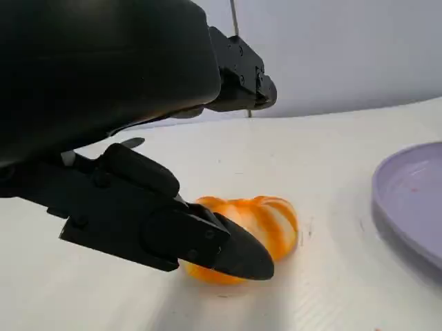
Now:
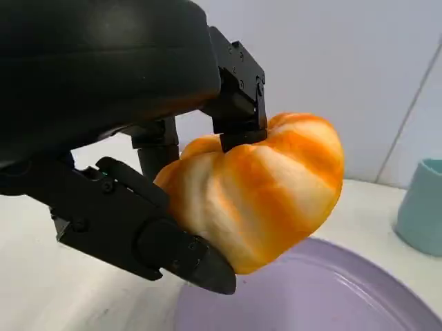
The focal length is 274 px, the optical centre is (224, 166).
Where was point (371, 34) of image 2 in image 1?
out of view
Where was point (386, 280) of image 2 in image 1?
out of view
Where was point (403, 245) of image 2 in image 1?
out of view
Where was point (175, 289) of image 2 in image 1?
[354, 217]
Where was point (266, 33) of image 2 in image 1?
out of view
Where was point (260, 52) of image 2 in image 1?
[337, 0]
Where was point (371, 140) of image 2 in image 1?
out of view
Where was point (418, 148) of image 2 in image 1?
out of view
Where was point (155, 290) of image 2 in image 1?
[338, 221]
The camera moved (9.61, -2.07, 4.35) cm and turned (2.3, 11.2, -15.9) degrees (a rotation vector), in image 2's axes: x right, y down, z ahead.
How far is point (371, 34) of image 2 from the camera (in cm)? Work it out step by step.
Same point in image 1: out of view, so can't triangulate
Depth by eye: about 37.1 cm
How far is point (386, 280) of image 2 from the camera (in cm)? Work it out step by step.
Same point in image 1: out of view, so can't triangulate
Depth by eye: about 23.7 cm
